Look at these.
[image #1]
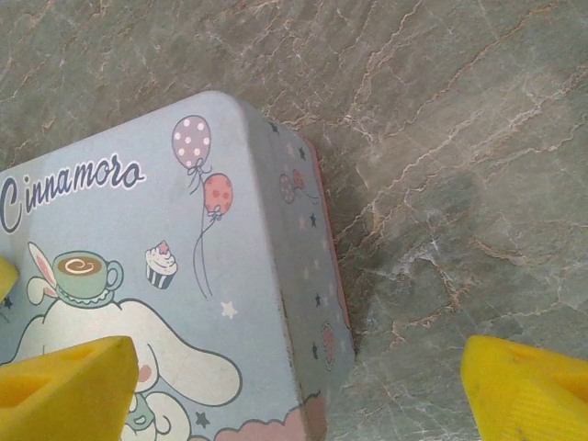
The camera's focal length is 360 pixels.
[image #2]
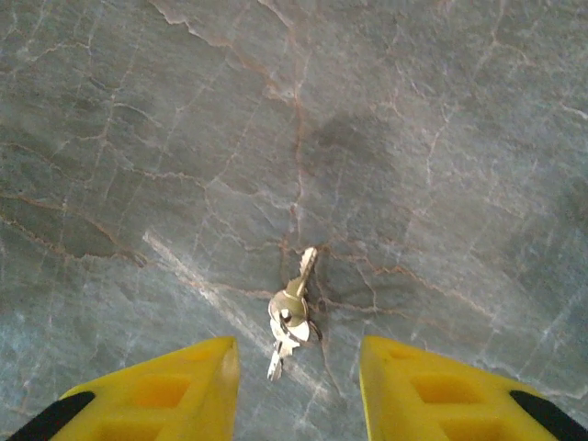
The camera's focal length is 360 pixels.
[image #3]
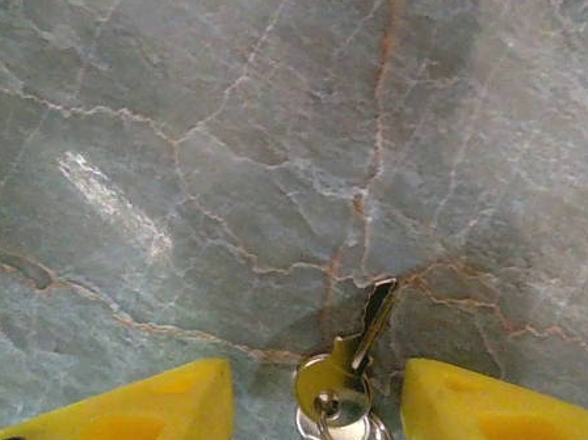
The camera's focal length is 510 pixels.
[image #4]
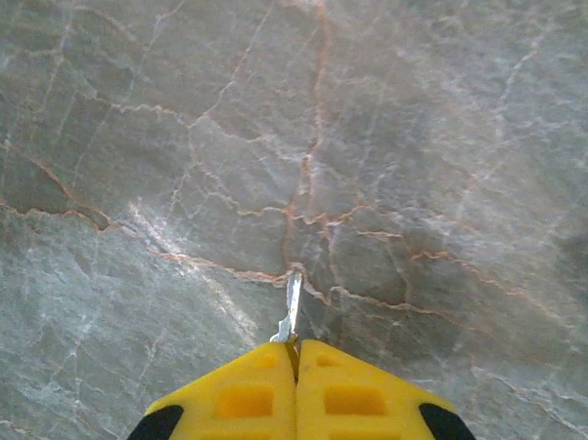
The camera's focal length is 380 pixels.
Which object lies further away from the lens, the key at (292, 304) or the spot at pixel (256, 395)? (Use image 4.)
key at (292, 304)

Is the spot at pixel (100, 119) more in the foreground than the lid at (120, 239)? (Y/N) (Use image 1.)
N

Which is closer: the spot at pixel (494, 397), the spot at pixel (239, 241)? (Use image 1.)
spot at pixel (494, 397)

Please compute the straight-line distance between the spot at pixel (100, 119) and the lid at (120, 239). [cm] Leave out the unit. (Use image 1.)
13.8

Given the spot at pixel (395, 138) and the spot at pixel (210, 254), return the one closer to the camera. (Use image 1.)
spot at pixel (210, 254)

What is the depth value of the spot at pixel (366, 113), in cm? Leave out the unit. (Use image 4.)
9.0

